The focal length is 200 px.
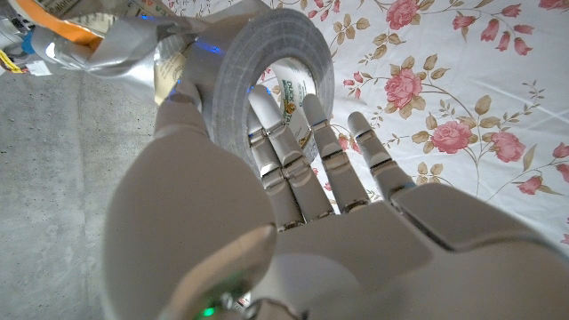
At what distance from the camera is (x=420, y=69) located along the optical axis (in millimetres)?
328

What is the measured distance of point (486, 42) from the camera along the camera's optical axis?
28.8 centimetres

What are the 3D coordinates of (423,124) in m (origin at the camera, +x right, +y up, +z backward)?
(0.234, 0.070, -0.332)

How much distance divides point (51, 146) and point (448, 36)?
111.3 centimetres

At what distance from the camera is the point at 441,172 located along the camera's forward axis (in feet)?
1.068

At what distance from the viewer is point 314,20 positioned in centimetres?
41.4

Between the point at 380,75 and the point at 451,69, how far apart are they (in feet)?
0.329

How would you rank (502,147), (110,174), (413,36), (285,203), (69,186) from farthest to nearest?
(110,174), (69,186), (413,36), (502,147), (285,203)

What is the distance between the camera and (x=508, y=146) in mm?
285

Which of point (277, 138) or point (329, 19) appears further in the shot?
point (329, 19)

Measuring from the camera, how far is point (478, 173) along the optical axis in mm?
303

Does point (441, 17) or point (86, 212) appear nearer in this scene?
point (441, 17)

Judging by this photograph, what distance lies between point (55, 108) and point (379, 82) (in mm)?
979

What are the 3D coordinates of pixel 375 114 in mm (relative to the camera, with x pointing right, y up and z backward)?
(170, 95, -369)

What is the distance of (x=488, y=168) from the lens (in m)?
0.297

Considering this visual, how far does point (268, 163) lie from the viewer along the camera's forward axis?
0.113m

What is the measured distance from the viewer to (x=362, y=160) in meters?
0.386

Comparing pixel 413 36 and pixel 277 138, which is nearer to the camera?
pixel 277 138

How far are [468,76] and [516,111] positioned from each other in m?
0.077

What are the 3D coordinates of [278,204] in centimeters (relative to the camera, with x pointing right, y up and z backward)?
(-0.3, -1.7, -10.2)

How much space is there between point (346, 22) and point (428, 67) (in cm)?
16.8

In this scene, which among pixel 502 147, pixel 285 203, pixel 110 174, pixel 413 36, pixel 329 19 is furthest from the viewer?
pixel 110 174
